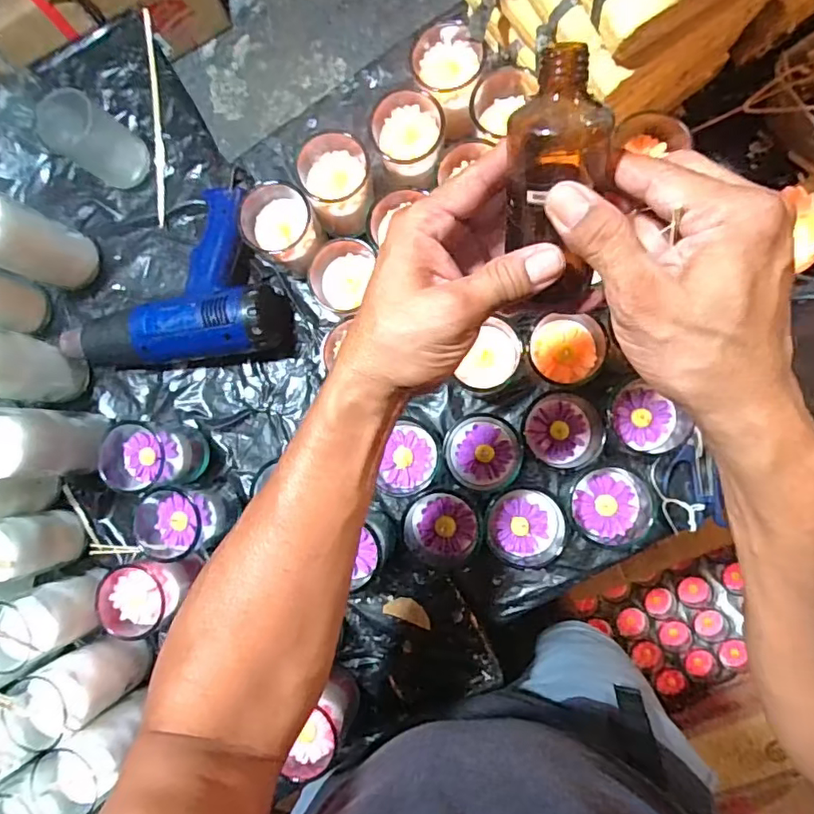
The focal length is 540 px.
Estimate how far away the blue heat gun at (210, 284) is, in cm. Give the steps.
Edge pixels: (59, 337), (293, 337)
Physical span ≈ 26.0 cm
Apparent span = 293 - 59 = 234 px
Distance from the camera = focal length * physical span / apparent span = 540 * 26.0 / 234 = 60.0 cm
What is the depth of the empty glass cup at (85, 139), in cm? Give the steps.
Edge pixels: (39, 100), (142, 181)
Physical span ≈ 15.1 cm
Apparent span = sqrt((142 - 39)^2 + (181 - 100)^2) = 131 px
Distance from the camera = focal length * physical span / apparent span = 540 * 15.1 / 131 = 62.2 cm
